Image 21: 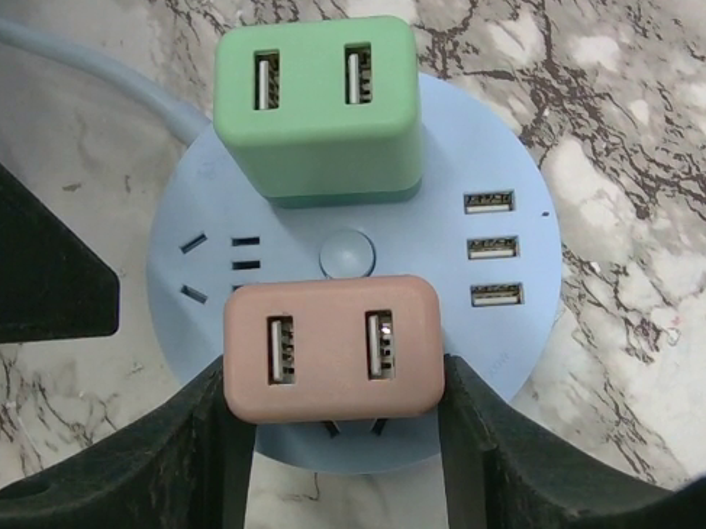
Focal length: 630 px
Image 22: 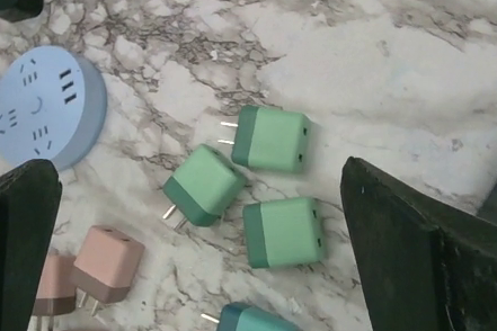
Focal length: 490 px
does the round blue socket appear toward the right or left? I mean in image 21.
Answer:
Right.
